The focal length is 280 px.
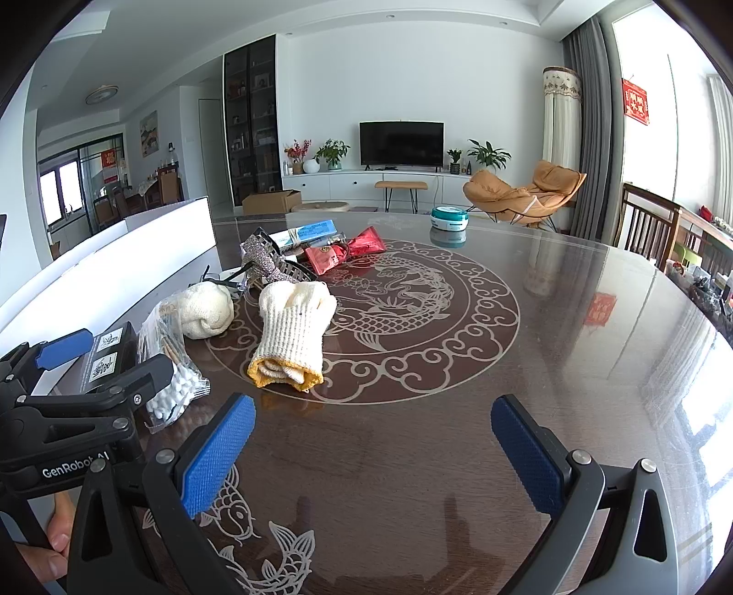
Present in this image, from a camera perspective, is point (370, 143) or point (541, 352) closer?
point (541, 352)

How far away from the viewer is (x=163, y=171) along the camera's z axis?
3030mm

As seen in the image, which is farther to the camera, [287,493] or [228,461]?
[287,493]

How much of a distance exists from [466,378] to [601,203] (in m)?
2.555

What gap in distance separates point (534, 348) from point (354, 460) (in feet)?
0.594

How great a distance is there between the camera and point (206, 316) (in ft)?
0.750

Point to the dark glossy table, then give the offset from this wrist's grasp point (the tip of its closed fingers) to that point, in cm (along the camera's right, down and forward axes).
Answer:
(504, 357), offset (10.8, -0.1, 8.4)

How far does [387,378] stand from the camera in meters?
0.202

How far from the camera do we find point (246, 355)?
0.732ft

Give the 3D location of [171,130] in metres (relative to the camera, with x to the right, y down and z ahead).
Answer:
(-3.215, -2.952, 2.913)

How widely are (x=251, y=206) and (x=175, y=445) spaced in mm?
3164

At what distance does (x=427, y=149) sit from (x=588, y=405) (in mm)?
2953

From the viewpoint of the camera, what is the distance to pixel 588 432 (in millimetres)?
142

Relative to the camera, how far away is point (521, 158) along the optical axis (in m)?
2.270

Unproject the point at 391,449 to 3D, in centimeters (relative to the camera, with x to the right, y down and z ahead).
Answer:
(1.1, 7.9, 15.2)

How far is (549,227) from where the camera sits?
206.4 cm

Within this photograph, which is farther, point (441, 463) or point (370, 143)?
point (370, 143)

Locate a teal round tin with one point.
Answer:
(450, 218)

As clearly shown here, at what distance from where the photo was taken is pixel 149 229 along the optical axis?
315 mm
